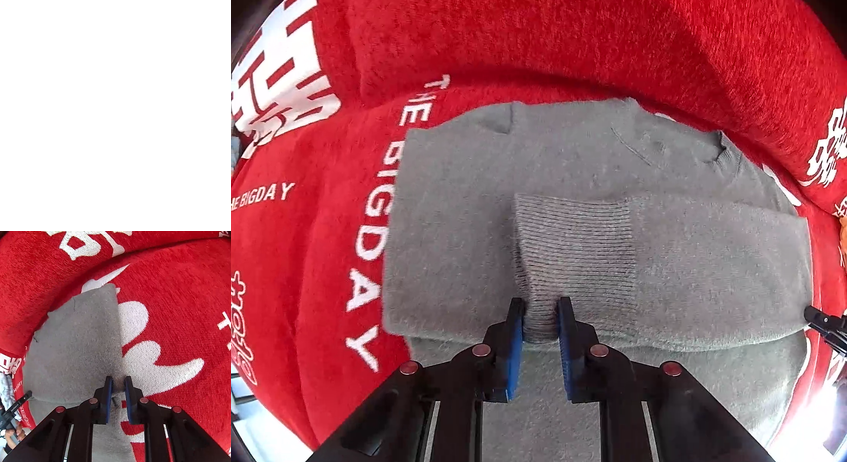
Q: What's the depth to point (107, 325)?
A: Seen from the camera, point (107, 325) lies at a depth of 13.4cm.
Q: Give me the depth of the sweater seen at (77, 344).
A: The distance between the lens and the sweater seen at (77, 344) is 14.9cm.
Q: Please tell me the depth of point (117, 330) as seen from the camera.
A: The estimated depth of point (117, 330) from the camera is 13.1cm.
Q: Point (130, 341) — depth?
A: From where the picture was taken, point (130, 341) is about 13.2cm away.
